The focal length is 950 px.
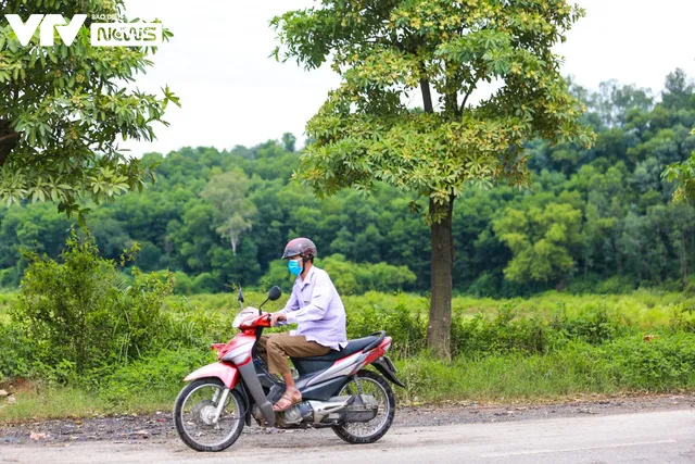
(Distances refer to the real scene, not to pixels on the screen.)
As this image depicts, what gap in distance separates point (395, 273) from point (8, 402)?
49069 millimetres

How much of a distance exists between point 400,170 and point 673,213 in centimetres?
4521

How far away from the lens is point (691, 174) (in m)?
16.0

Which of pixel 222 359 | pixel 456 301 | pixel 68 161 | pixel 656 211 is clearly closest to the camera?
pixel 222 359

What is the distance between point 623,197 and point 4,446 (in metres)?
56.3

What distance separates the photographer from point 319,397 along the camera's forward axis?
9.30 m

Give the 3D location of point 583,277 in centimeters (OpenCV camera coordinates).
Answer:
(1577, 304, 6328)

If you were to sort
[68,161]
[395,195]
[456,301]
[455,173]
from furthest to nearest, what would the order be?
[395,195]
[456,301]
[455,173]
[68,161]

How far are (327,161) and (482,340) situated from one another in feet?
14.5

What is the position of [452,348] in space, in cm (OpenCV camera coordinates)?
(179, 198, 1616)

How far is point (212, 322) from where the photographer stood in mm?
15320

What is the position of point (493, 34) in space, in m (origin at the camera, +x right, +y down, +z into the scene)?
(2.22, -3.00, 14.40)

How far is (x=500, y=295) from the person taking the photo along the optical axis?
62.7 meters

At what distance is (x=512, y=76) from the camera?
50.2ft

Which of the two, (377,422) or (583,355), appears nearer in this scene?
(377,422)

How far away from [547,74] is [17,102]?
8.25 metres

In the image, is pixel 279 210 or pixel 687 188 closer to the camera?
pixel 687 188

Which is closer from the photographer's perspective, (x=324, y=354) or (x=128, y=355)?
(x=324, y=354)

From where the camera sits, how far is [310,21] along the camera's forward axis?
51.7ft

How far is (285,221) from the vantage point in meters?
66.8

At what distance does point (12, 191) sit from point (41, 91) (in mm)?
1473

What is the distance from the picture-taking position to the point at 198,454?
865cm

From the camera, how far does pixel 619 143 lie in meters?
65.4
